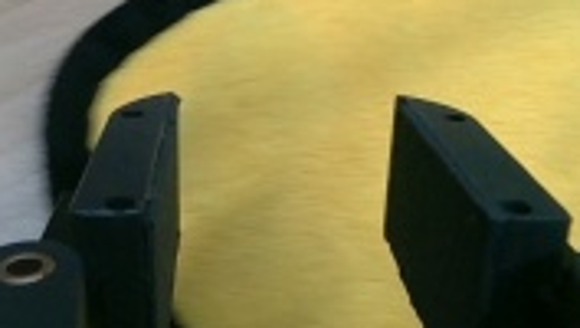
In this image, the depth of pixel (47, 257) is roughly 68 millimeters.
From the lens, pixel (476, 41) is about 161 millimeters away.
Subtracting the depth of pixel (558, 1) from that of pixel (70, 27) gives -26 millimeters.
